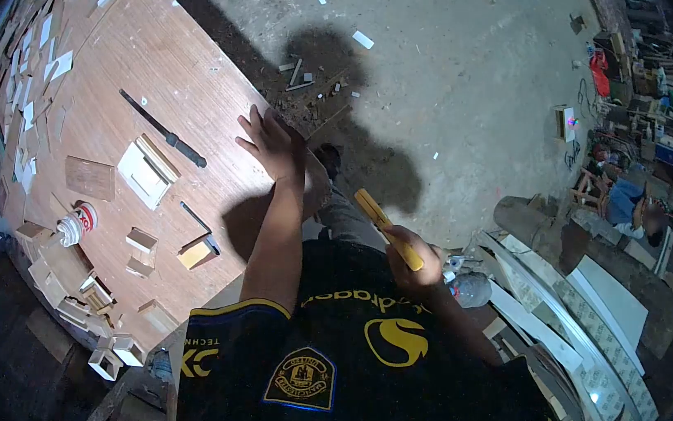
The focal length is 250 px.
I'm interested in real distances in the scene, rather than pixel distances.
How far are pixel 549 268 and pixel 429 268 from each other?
193.9 cm

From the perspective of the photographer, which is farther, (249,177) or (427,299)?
(249,177)

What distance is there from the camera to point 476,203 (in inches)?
63.99

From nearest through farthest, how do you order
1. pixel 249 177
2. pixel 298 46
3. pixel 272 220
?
pixel 272 220, pixel 249 177, pixel 298 46

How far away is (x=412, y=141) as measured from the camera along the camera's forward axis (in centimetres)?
135.4

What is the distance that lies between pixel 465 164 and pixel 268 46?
1349mm

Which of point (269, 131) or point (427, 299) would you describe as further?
point (269, 131)

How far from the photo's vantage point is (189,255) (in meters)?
0.537

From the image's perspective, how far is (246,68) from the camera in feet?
3.503

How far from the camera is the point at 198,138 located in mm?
467

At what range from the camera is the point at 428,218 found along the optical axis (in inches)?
61.39

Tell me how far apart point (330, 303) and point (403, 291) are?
4.30 inches

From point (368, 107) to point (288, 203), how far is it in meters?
0.995

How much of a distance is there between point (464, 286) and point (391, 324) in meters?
1.674

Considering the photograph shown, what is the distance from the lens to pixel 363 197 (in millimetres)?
364

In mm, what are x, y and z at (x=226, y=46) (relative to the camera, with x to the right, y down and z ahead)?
(-563, -831, 1000)

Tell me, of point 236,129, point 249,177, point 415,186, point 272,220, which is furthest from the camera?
point 415,186

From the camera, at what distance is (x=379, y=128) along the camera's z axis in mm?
1290

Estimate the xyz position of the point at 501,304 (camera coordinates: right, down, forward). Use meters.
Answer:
(1.386, 0.793, 1.683)

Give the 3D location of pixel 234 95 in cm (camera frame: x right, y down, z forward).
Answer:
(-20.8, -23.4, 44.9)

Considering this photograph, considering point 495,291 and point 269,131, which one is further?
point 495,291

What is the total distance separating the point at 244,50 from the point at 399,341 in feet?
4.369

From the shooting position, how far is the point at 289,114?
3.858ft
